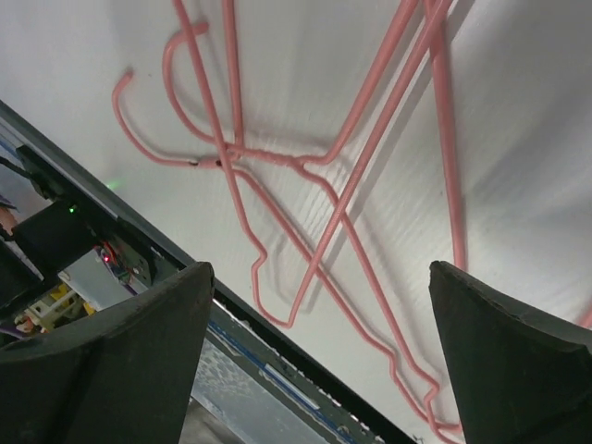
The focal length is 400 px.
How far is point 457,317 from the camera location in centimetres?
11.7

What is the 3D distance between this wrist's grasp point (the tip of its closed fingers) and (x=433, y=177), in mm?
56

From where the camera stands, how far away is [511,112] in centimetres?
11.8

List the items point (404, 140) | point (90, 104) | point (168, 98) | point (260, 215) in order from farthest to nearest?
1. point (90, 104)
2. point (260, 215)
3. point (168, 98)
4. point (404, 140)

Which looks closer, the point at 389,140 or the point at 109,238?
the point at 389,140

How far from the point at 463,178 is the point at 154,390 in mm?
119

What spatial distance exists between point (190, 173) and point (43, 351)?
204mm

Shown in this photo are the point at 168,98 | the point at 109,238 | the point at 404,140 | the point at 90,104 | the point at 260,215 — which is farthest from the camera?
the point at 109,238

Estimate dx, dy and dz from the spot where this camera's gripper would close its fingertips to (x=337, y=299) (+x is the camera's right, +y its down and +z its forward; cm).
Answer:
(1.7, 3.0, 9.4)

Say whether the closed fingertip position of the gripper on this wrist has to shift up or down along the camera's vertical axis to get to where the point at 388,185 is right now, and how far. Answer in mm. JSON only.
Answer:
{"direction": "up", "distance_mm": 33}

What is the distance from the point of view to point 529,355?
7.5cm

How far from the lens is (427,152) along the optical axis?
0.475 feet

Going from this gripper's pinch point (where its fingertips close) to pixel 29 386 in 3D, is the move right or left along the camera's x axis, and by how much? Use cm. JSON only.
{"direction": "left", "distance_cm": 4.8}

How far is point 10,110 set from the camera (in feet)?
1.383

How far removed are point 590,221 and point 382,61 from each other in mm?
86

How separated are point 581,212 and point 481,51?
61 millimetres

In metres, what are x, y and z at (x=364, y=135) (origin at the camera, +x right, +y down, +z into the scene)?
(0.028, -0.034, 0.158)

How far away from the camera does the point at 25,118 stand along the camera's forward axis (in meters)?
0.401

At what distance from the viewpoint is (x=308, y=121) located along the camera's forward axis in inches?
6.80

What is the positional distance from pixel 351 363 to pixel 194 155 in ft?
0.601

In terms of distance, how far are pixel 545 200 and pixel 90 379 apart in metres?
0.136

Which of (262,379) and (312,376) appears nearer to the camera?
(312,376)

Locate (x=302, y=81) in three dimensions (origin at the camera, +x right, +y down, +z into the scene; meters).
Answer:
(0.003, -0.056, 0.161)

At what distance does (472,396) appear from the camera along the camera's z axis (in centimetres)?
10.5

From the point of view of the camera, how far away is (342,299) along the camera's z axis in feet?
0.807

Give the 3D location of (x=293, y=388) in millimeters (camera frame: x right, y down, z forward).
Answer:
(-2, 172, 412)

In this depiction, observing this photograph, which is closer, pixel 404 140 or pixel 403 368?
pixel 404 140
